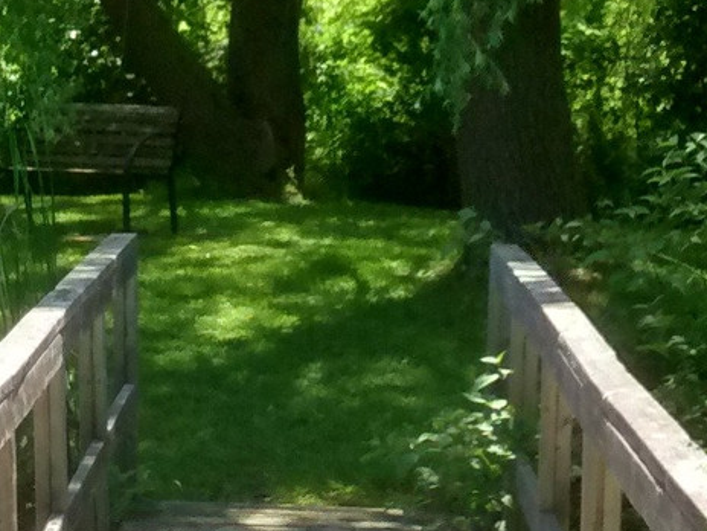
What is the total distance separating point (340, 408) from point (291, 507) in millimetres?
1621

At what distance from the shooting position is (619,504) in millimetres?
3825

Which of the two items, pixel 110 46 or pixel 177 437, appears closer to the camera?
pixel 177 437

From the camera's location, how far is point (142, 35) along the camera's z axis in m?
13.8

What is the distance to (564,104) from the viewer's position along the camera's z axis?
32.9ft

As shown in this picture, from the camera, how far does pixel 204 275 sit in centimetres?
1140

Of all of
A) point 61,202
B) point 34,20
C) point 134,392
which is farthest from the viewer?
point 61,202

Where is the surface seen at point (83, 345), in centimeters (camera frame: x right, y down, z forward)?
(-70, 21, 524)

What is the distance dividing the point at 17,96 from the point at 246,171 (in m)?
6.47

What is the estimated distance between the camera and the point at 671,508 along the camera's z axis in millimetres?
2935

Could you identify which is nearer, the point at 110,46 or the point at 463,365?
the point at 463,365

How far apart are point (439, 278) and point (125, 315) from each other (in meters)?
4.78

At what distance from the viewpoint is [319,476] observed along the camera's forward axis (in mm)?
7580

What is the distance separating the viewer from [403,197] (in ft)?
53.5

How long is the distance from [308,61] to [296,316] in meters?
6.91

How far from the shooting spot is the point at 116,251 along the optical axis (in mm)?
5714

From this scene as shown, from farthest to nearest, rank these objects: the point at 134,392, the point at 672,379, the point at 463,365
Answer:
the point at 463,365 → the point at 134,392 → the point at 672,379

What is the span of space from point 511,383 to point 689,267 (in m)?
0.80

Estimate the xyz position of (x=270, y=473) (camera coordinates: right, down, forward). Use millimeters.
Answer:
(-310, 777, 7616)

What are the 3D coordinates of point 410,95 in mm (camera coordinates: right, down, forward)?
(445, -1333, 16082)

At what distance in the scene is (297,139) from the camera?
15.0 m

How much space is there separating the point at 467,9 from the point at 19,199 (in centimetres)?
291

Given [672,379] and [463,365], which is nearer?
[672,379]
